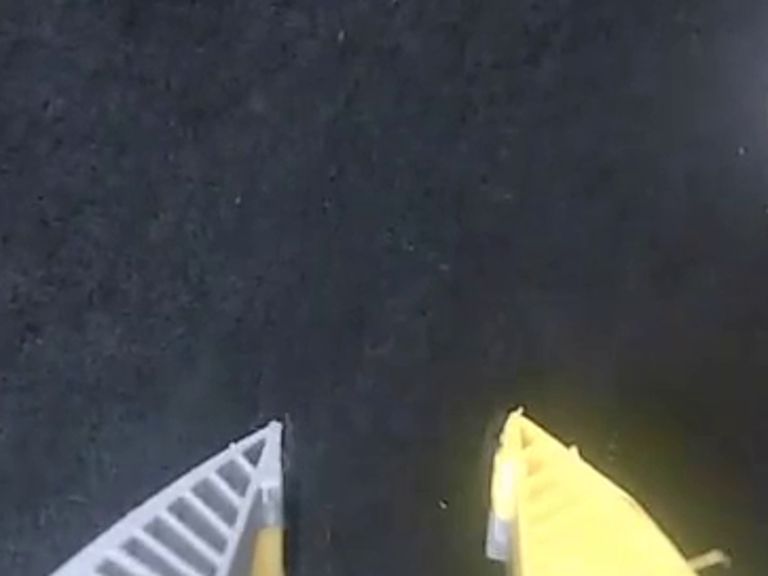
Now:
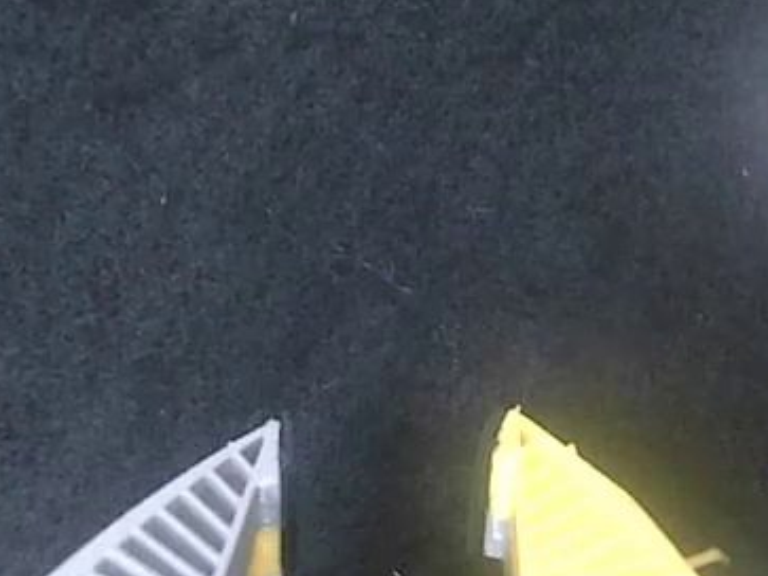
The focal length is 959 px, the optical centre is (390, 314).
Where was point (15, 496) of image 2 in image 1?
[131, 447]
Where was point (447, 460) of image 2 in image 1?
[482, 410]
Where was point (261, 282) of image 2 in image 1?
[321, 265]
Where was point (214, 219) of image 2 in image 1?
[280, 213]
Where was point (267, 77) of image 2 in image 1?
[320, 89]
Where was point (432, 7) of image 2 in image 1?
[460, 18]
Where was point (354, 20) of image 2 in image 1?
[392, 34]
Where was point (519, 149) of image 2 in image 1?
[539, 140]
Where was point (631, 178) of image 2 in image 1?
[639, 161]
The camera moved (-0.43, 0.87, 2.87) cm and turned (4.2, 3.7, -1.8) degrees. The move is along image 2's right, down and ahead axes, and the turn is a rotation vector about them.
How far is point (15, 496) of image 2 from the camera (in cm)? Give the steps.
Same point in image 1: (131, 447)
Lens distortion: small
With the camera's turn undone = (131, 447) rotated by (-4.2, -3.7, 1.8) degrees = (54, 513)
Parallax in x = 54 − 15 = 39 px
Pixels from centre = 54 − 390 = -336 px
Depth = (focal length × move right − pixels from centre × move ahead) / parallax = (959 × (-0.43) − (-336) × 2.87) / 39 = (-412.37 − (-964.32)) / 39 = 551.95 / 39 = 14.2 cm
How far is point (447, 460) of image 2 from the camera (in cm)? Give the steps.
Same point in image 1: (482, 410)
Lens distortion: small
With the camera's turn undone = (482, 410) rotated by (-4.2, -3.7, 1.8) degrees = (416, 483)
Parallax in x = 416 − 447 = -31 px
Pixels from centre = 416 − 390 = 26 px
Depth = (focal length × move right − pixels from centre × move ahead) / parallax = (959 × (-0.43) − 26 × 2.87) / (-31) = (-412.37 − 74.62) / (-31) = -486.99 / (-31) = 15.7 cm
